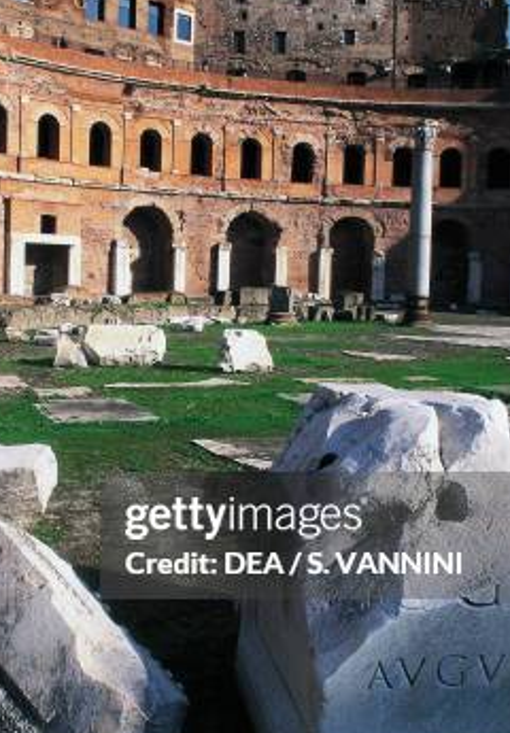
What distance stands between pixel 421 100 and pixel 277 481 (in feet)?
118

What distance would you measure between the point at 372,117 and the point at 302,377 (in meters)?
27.3

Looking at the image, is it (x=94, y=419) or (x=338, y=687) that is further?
(x=94, y=419)

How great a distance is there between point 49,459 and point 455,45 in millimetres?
42895

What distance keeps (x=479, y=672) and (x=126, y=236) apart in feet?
102

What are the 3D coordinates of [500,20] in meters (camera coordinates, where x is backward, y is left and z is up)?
(-41.89, -12.14, 17.23)

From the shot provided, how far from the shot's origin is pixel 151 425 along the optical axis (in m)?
7.03

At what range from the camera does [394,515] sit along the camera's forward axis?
2202 millimetres

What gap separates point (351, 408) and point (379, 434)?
311mm

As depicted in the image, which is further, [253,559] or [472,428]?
[253,559]

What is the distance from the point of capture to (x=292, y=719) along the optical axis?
2310 millimetres

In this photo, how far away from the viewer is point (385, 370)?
1189 centimetres

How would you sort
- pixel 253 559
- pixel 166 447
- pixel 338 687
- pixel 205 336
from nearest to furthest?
pixel 338 687, pixel 253 559, pixel 166 447, pixel 205 336

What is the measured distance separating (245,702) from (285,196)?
1310 inches

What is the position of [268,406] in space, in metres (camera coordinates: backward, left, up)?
(-8.34, -0.13, -0.39)

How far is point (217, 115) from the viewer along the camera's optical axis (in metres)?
33.6

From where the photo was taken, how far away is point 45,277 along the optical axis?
30856 millimetres

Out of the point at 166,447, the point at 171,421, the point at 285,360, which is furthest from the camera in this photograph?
the point at 285,360

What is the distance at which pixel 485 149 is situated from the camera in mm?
36327

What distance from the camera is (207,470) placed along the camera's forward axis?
18.3ft

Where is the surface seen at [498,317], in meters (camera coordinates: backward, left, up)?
(-31.02, -8.71, 1.80)

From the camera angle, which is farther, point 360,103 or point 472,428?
point 360,103

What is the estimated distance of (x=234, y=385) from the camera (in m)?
9.92
